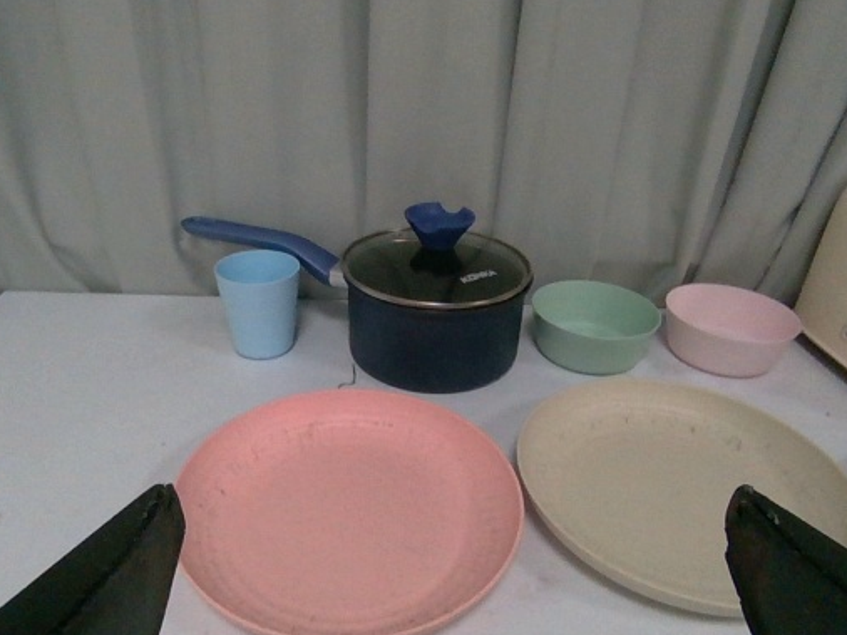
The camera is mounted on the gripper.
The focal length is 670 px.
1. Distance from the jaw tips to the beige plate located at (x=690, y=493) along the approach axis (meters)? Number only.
0.278
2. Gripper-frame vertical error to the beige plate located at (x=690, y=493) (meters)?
0.253 down
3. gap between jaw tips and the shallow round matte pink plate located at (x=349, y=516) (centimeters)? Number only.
36.1
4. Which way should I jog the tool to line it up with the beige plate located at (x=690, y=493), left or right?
right
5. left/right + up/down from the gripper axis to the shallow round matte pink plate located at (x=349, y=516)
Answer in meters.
0.029 to the left, 0.253 down
